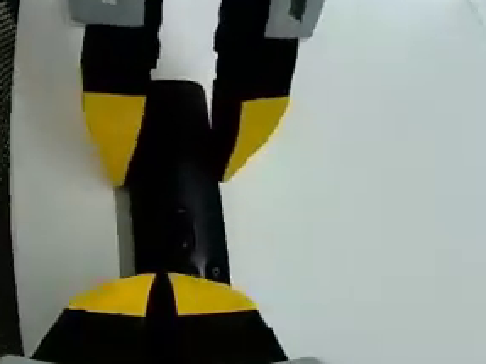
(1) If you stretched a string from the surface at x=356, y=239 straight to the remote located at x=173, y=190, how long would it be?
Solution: 4.3 inches
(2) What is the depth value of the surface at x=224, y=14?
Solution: 4.7 inches
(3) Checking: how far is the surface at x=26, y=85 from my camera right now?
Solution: 5.2 inches
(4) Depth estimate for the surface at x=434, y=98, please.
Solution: 10.7 inches
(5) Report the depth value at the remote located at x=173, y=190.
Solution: 5.5 inches
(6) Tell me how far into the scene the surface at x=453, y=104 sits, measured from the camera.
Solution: 11.2 inches
